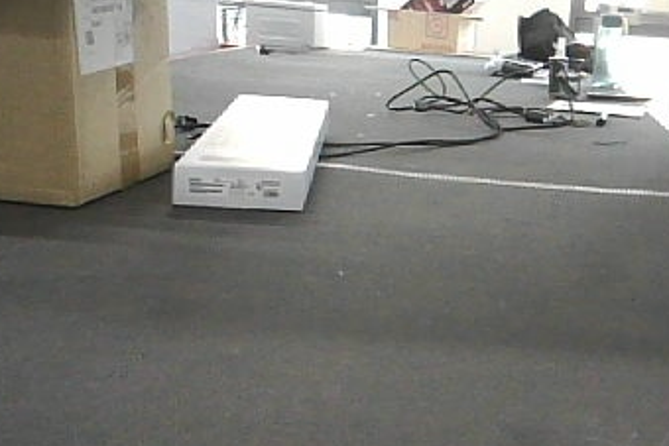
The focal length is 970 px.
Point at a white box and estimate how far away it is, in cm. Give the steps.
Location: (252, 164)
Edge pixels: (191, 148), (316, 156)
Apparent span = √((316 - 191)² + (156 - 148)²) = 125 px
Actual span ≈ 14.4 cm
Depth = focal length × actual span / apparent span = 970 × 14.4 / 125 = 111.7 cm
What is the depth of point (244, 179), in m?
1.068
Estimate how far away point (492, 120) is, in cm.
185.1
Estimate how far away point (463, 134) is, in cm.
171.9
